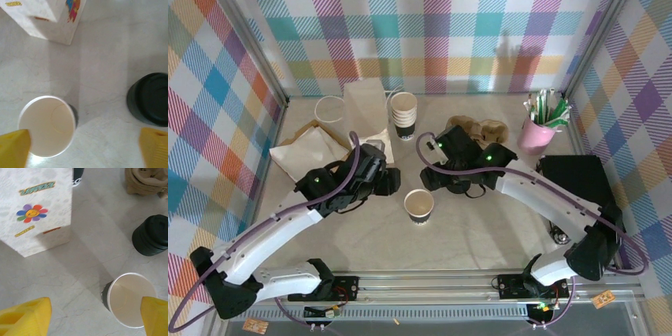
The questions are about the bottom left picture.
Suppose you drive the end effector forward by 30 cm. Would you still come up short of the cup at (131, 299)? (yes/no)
No
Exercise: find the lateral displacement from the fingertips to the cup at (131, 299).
That's 8.2 cm right.
